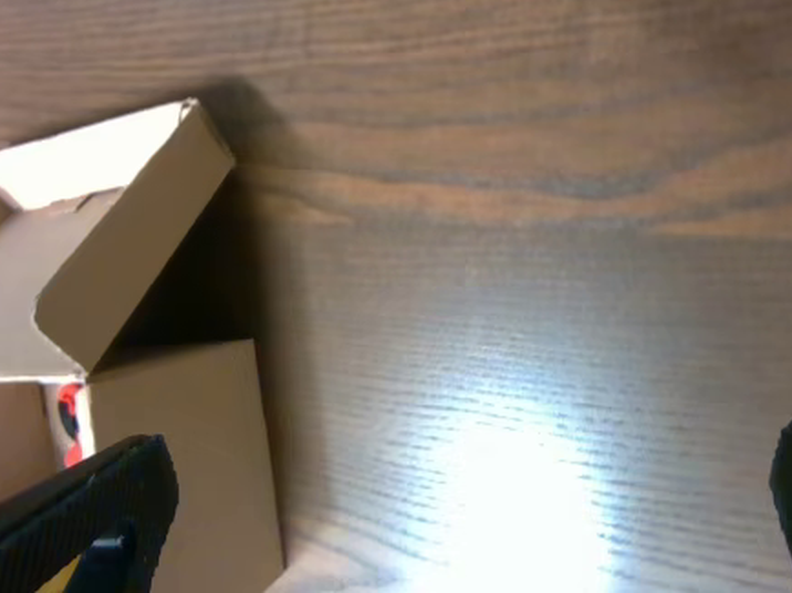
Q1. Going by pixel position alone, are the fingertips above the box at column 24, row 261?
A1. No.

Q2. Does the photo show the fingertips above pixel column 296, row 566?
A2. Yes.

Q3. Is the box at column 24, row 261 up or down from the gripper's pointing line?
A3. The gripper should go down.

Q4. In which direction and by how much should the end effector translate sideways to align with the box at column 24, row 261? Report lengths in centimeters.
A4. Should be 24.1 centimeters to the left.

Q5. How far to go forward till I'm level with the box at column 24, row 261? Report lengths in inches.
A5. The box at column 24, row 261 is 8.7 inches ahead.

